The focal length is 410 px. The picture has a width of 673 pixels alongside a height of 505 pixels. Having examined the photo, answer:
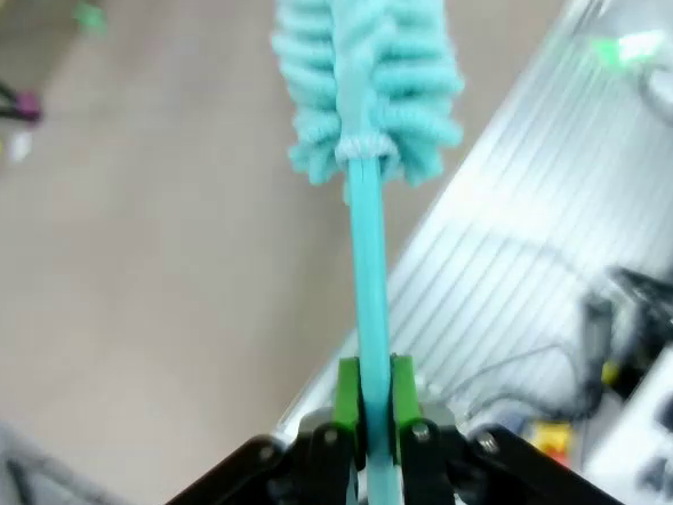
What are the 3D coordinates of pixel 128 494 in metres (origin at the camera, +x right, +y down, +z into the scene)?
(-0.278, 0.315, 0.433)

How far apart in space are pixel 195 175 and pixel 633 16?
671mm

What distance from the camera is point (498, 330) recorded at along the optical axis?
0.586m

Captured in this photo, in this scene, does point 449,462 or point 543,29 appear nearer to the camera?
point 449,462

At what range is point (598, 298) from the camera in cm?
57.8

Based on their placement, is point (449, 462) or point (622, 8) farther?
point (622, 8)

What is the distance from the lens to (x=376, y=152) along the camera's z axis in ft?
0.386

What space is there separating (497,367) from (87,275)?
57.4 cm

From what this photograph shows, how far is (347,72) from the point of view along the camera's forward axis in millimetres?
113

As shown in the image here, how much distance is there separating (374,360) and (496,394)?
56.4 cm

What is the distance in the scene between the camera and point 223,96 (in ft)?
1.183

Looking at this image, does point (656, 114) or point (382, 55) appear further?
point (656, 114)

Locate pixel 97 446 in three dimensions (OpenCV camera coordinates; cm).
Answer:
(-29.9, 23.7, 41.6)

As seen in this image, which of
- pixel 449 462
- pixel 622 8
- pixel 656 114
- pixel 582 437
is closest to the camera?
pixel 449 462

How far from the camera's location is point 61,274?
1.226 feet

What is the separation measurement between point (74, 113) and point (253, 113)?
0.623ft

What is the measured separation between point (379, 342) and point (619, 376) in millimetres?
704

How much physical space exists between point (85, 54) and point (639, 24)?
0.748 meters

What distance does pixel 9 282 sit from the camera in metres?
0.368

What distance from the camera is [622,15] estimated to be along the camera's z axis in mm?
475

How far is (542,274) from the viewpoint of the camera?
1.897 feet

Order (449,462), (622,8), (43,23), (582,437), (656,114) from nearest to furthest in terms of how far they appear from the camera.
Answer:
1. (449,462)
2. (43,23)
3. (622,8)
4. (656,114)
5. (582,437)

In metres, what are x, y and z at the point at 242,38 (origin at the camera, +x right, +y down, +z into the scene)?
(-0.090, -0.203, 0.352)
